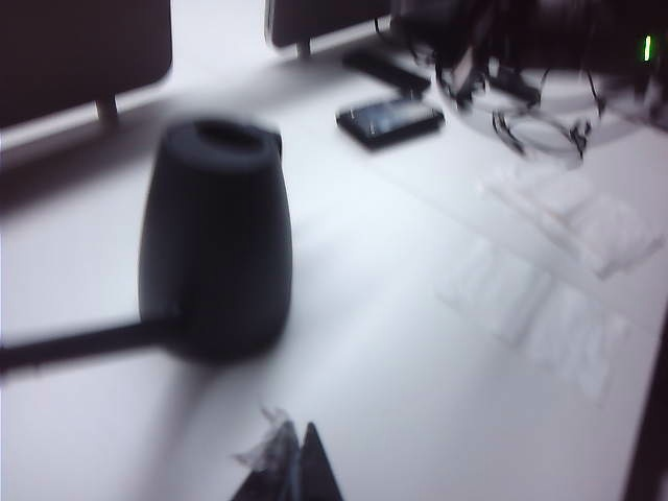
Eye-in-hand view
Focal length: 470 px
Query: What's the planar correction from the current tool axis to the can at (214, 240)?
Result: left: 9 centimetres; down: 8 centimetres
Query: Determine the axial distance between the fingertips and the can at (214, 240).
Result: 24 centimetres
